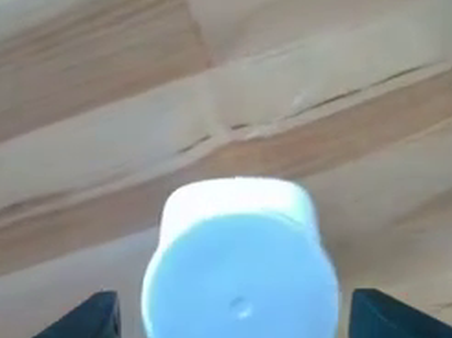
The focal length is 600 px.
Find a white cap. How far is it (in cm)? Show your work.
Location: (239, 302)
Endpoints: (144, 290), (339, 290)
Span in the image = 339 − 144 = 195 px
Physical span ≈ 3.9 cm
Depth = focal length × physical span ÷ span in the image = 600 × 3.9 ÷ 195 = 12.0 cm
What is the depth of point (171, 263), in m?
0.119
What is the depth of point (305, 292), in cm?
11.9
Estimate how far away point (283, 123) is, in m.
0.200
